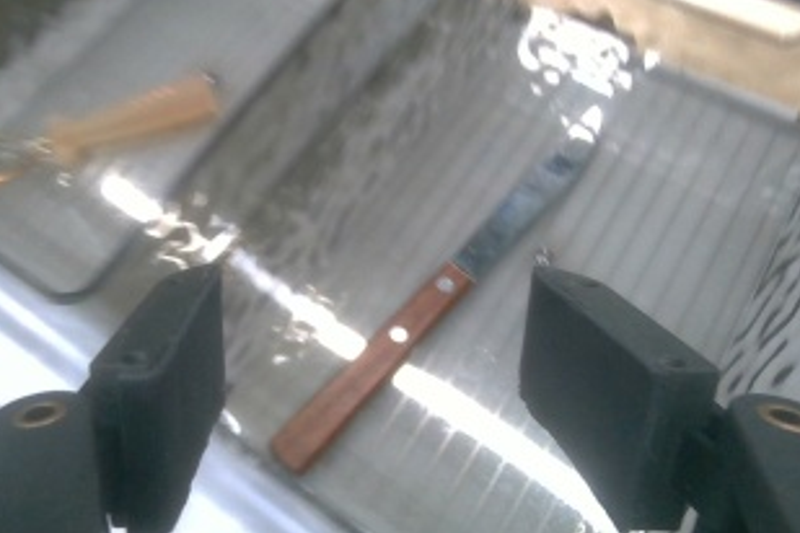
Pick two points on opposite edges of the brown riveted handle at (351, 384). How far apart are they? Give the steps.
True size ≈ 9.9 cm
Edge pixels: (281, 462), (456, 268)
Apparent size = √((456 - 281)² + (462 - 268)²) = 261 px
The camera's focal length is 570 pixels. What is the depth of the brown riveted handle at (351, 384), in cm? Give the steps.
Depth = focal length · true size / apparent size = 570 · 9.9 / 261 = 21.6 cm
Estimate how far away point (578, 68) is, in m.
0.274
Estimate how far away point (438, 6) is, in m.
0.256
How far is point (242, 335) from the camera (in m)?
0.225
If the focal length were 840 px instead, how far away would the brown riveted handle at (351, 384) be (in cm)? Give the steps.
Depth = focal length · true size / apparent size = 840 · 9.9 / 261 = 31.9 cm
